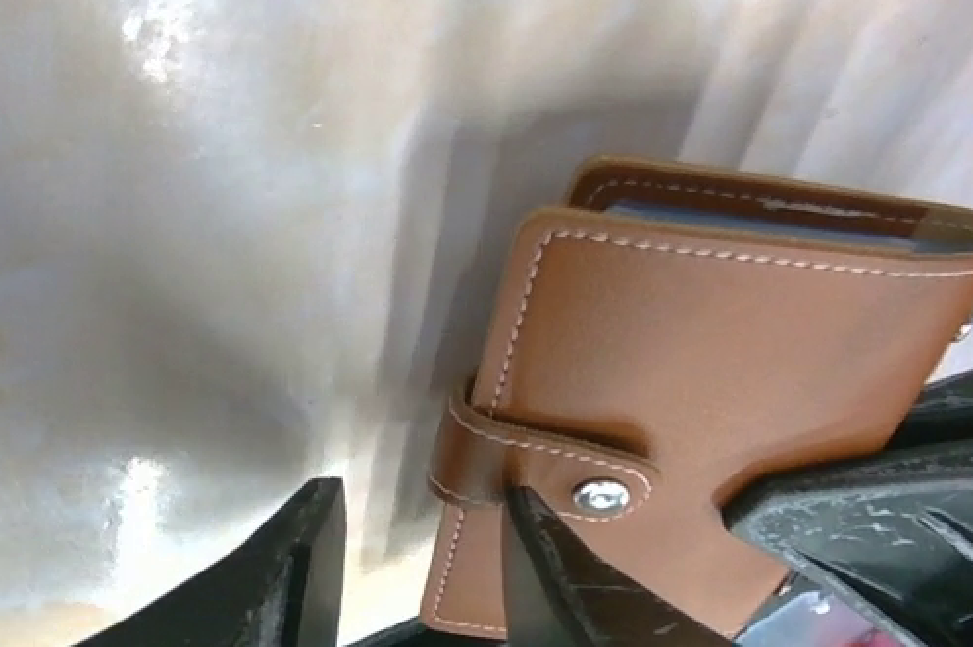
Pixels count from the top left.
Determine if the end effector, advanced 2.4 cm along its pointing direction, would still be short of the card holder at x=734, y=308. Answer: No.
does the gripper's pointing line pass within 4 cm of the card holder Answer: No.
